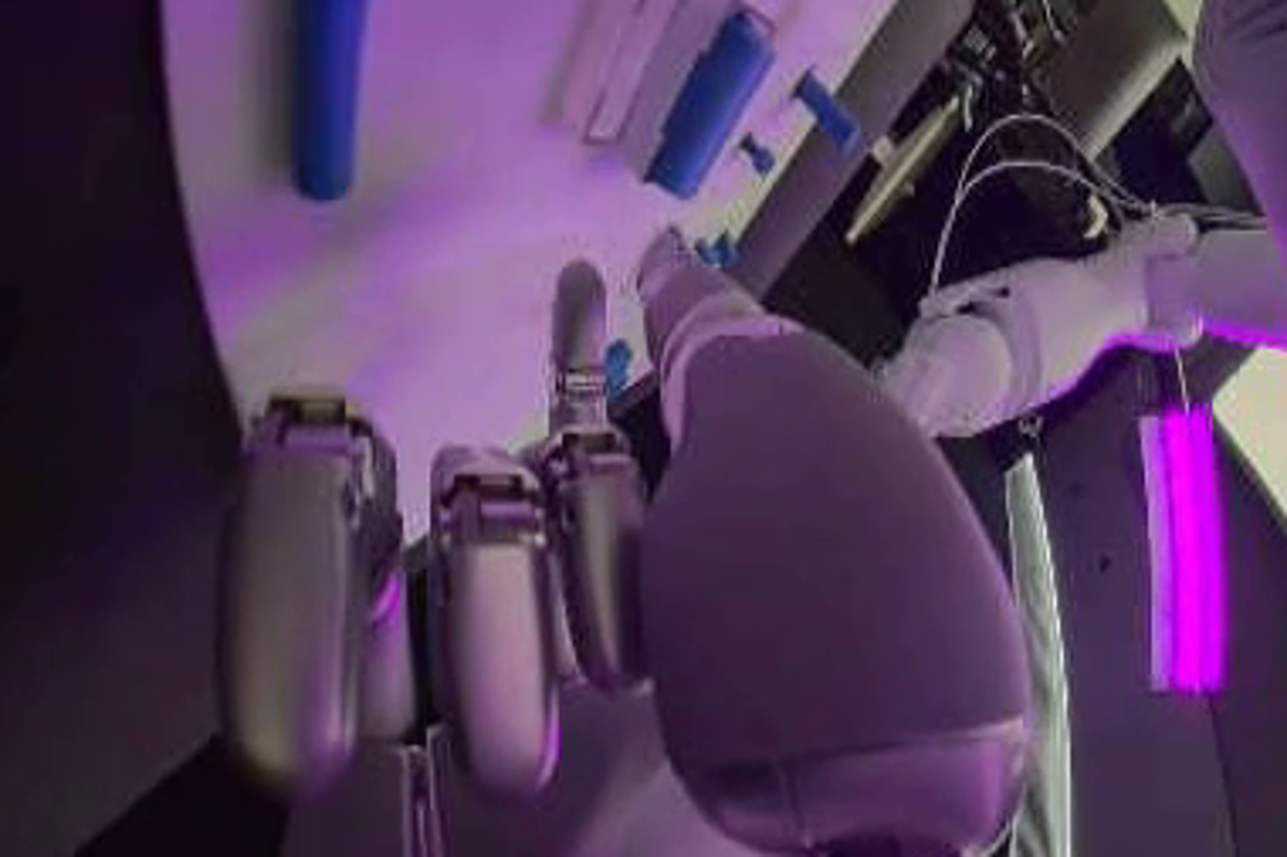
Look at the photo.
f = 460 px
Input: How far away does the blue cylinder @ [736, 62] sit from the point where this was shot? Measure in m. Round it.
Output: 0.14 metres from the camera.
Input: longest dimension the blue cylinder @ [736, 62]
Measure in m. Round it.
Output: 0.06 metres, roughly.
